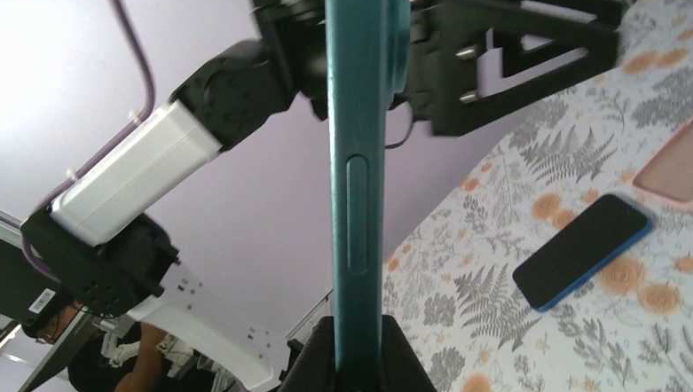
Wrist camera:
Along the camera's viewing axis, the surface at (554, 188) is 0.501 metres out.
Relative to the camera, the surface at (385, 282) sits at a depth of 0.699 metres.
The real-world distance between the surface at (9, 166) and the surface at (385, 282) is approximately 0.698 metres.
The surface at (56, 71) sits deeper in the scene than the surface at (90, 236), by 0.272 metres.
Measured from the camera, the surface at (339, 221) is 0.063 metres away.
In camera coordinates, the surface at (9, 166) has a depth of 0.678 metres.
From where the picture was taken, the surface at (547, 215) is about 0.482 metres away.
